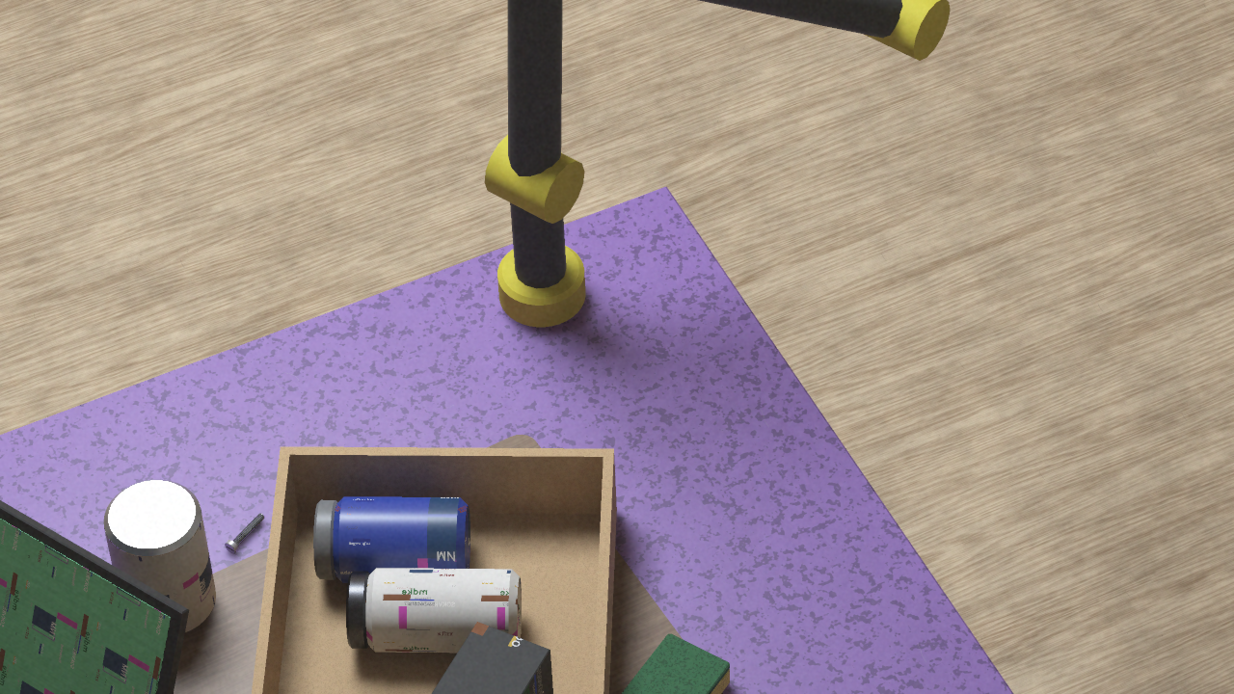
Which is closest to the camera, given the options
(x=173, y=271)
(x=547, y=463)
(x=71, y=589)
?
(x=71, y=589)

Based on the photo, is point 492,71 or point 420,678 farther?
point 492,71

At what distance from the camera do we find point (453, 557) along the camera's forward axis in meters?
2.902

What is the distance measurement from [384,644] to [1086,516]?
115.4 centimetres

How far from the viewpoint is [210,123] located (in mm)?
4224

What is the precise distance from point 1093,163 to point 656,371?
1.185 m

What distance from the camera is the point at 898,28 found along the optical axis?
3071 millimetres

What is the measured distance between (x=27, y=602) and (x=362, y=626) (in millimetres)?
256

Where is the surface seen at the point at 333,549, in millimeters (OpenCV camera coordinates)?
(-218, 156, 2910)

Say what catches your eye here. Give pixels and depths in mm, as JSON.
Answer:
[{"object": "bolt", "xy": [243, 534], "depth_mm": 2980}, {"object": "jar", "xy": [389, 535], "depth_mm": 2902}]

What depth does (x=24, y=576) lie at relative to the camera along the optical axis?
277.5 centimetres

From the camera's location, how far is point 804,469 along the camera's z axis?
3.017 m

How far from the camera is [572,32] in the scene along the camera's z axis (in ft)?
14.117

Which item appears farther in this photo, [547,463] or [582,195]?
[582,195]

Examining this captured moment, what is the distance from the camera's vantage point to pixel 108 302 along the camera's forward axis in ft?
13.300

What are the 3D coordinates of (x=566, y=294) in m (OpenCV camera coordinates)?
(-0.041, -0.043, 3.103)

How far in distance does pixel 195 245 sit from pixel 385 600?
1.308 metres

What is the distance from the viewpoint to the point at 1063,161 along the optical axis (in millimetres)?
4149
